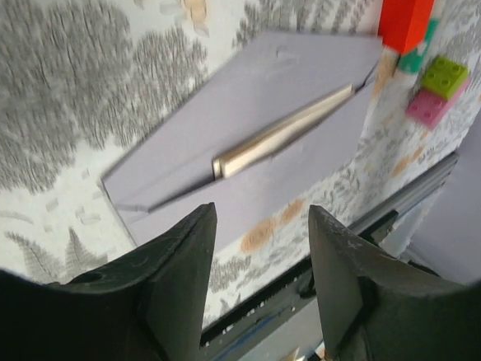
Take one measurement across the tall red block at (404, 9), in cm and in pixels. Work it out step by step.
True size ~ 3.4 cm
Edges: (382, 3), (429, 16)
Apparent size = sqrt((429 - 382)**2 + (16 - 3)**2) = 49 px
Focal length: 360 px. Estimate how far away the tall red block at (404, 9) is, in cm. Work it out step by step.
Depth = focal length * true size / apparent size = 360 * 3.4 / 49 = 25.0 cm
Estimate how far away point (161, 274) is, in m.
0.076
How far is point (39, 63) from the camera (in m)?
0.131
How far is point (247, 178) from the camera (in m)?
0.257
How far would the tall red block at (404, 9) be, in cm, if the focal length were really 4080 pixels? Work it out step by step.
Depth = focal length * true size / apparent size = 4080 * 3.4 / 49 = 283.1 cm
